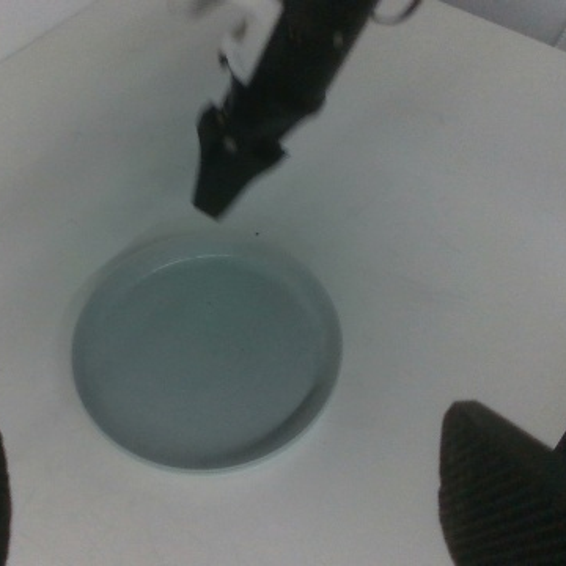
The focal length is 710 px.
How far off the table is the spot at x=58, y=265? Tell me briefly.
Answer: The spot at x=58, y=265 is 0.000m above the table.
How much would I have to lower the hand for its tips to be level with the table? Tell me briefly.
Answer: The tool tip's height over the table is 0.330m.
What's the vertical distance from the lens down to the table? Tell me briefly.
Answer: The camera is 0.443m above the table.
